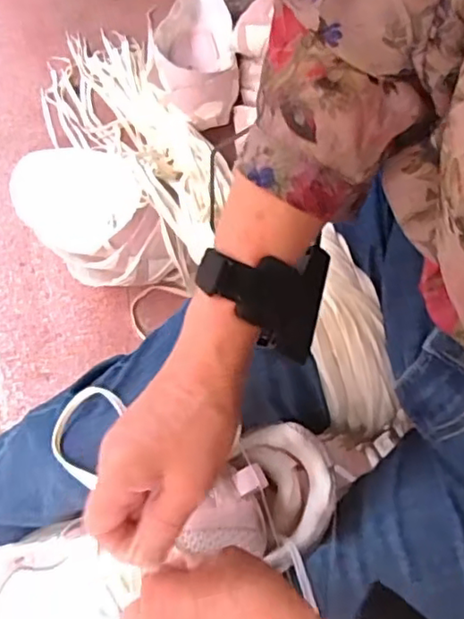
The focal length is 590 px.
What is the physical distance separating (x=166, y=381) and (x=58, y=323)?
0.61m

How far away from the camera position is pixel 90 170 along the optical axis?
0.83m

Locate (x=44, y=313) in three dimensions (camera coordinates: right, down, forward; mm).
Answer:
(-281, -2, 904)

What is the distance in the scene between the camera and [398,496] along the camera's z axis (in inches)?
17.55

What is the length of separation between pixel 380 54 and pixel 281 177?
0.257ft

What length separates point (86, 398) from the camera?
0.46m

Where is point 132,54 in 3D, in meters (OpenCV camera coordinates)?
(-0.179, -0.456, 0.979)

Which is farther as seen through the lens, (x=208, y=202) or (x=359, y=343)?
(x=208, y=202)

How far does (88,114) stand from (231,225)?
0.74 metres

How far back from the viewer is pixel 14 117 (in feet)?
3.14

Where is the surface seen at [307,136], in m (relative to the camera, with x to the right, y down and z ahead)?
(0.039, -0.090, 0.290)

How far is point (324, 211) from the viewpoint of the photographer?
309 millimetres

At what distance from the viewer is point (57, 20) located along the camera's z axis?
1.01 m

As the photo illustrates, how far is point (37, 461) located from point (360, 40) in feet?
1.34

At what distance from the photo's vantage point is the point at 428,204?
0.31 metres

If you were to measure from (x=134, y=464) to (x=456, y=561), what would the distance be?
224 mm

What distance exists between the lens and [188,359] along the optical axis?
323 millimetres

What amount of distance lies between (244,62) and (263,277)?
705 mm

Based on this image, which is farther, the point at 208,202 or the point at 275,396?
the point at 208,202

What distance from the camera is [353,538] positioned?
1.422 feet
